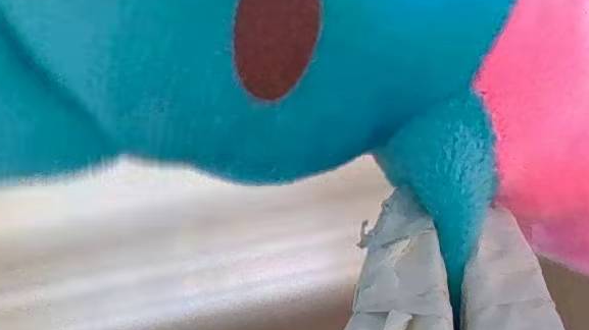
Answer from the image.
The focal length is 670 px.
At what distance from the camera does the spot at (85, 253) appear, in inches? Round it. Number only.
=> 24
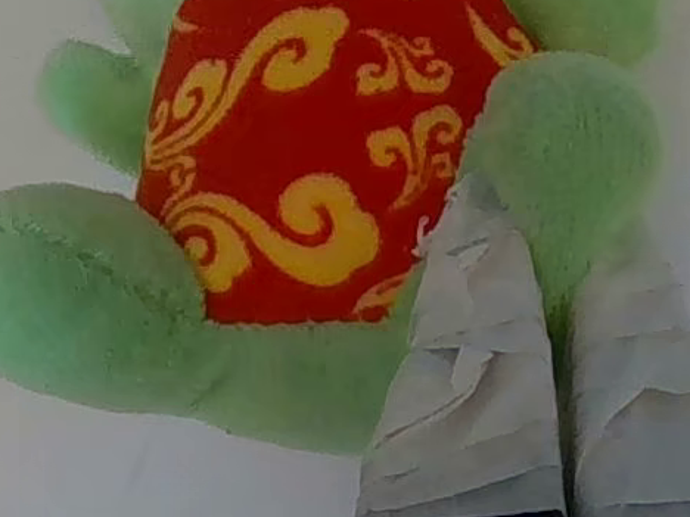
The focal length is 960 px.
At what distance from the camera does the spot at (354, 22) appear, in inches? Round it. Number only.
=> 6
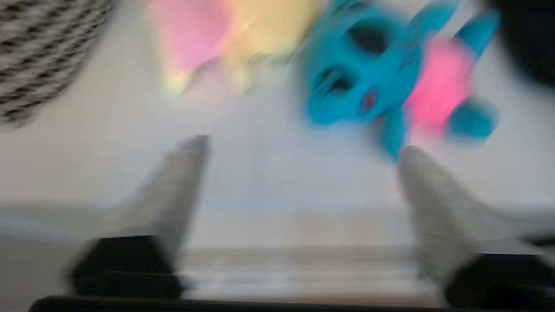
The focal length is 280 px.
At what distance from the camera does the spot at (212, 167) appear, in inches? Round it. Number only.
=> 10
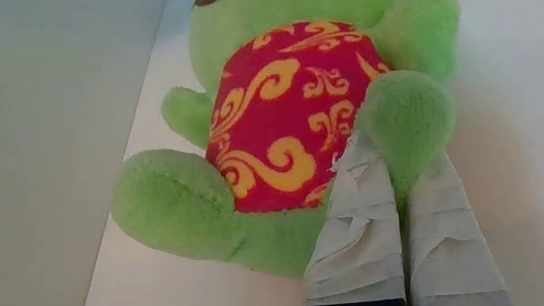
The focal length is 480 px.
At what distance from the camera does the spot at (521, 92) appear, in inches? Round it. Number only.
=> 7
